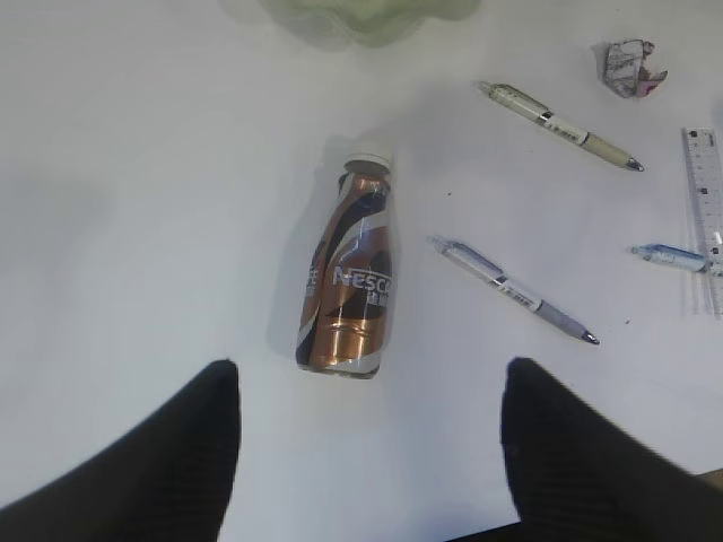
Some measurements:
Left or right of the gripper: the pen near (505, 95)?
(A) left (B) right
B
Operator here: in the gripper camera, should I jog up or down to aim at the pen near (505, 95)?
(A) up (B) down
A
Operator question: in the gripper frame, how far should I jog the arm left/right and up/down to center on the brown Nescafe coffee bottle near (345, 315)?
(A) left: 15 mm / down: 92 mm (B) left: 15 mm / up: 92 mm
A
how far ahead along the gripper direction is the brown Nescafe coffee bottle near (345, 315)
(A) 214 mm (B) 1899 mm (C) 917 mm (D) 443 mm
A
